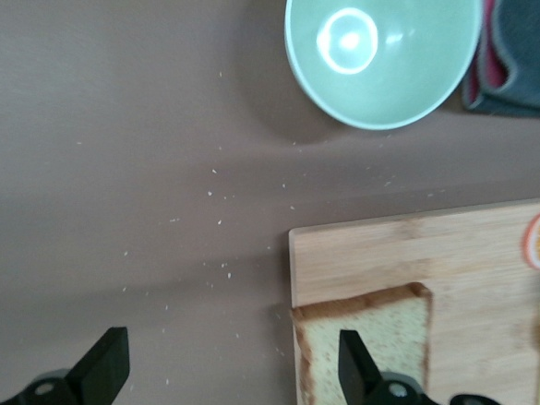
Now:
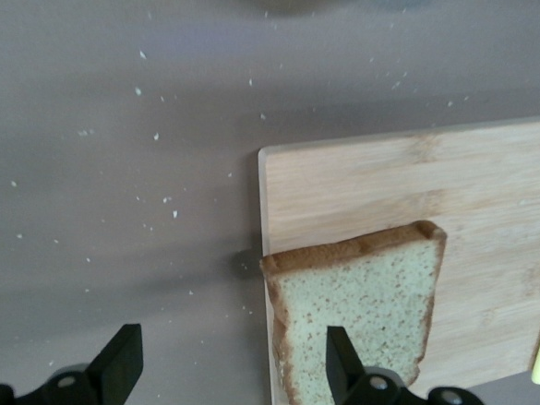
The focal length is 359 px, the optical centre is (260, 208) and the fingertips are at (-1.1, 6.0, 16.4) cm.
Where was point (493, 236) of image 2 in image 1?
[477, 296]
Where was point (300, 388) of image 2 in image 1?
out of view
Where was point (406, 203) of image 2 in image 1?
[401, 269]
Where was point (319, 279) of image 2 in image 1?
[334, 326]
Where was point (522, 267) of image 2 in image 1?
[509, 322]
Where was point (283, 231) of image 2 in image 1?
[307, 289]
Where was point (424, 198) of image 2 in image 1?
[414, 265]
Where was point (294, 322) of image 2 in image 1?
[316, 360]
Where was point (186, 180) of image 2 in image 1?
[237, 251]
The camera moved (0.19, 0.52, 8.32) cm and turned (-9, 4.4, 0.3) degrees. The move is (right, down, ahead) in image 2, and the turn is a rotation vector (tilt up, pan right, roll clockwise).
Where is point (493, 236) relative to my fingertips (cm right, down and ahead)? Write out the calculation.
Same point in image 1: (477, 296)
Lens distortion: small
Without the rotation = (477, 296) rotated by (9, -4.4, -0.3) degrees = (437, 235)
Shift in x = 437 − 493 = -56 px
Pixels from centre = 437 − 260 = 177 px
Depth = (focal length × move right − pixels from centre × move ahead) ÷ shift = (359 × 0.19 − 177 × 8.32) ÷ (-56) = (68.21 − 1472.64) ÷ (-56) = -1404.43 ÷ (-56) = 25.1 cm
Right of the camera ≈ 16.5 cm
Down from the camera ≈ 2.0 cm
From the fingertips = (right, down, depth) − fingertips = (16.5, 2.0, 25.1) − (-1.1, 6.0, 16.4) = (17.6, -4.0, 8.7) cm
If I closed now, would that point be between the fingertips? no
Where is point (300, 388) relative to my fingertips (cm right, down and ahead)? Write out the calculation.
Same point in image 1: out of view, so can't triangulate
Depth by eye ≈ 23.8 cm
Right of the camera ≈ 2.7 cm
Down from the camera ≈ 12.1 cm
From the fingertips = (right, down, depth) − fingertips = (2.7, 12.1, 23.8) − (-1.1, 6.0, 16.4) = (3.8, 6.1, 7.4) cm
If I closed now, would that point be between the fingertips? no
